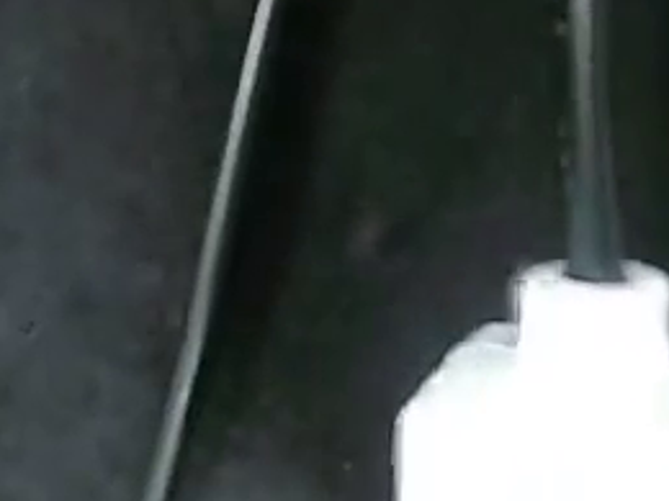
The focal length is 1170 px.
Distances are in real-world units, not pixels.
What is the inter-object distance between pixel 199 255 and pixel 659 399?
0.150ft

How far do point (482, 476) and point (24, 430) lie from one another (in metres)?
0.052

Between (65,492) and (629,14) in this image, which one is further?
(65,492)

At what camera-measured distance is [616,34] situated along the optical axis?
0.101 m

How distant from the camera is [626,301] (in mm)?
91

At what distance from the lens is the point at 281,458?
120 millimetres

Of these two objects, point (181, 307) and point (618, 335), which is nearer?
point (618, 335)

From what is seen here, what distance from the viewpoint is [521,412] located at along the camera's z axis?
9.3 centimetres

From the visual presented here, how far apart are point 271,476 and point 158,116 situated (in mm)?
38

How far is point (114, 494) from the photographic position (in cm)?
12.4

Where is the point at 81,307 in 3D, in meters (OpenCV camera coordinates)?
(-0.024, 0.006, 0.116)

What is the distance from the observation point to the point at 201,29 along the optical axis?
0.106 metres

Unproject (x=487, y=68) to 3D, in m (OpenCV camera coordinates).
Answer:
(0.013, -0.016, 0.104)

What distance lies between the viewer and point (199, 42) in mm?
106

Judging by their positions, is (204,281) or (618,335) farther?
(204,281)

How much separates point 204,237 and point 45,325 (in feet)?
0.061

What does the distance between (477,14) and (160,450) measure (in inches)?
2.11

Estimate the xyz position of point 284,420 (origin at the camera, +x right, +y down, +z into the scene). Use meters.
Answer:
(-0.005, 0.017, 0.118)

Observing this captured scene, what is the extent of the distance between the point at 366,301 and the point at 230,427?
0.020m

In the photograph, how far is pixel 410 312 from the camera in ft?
0.370

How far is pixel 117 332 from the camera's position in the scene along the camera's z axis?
4.61 inches
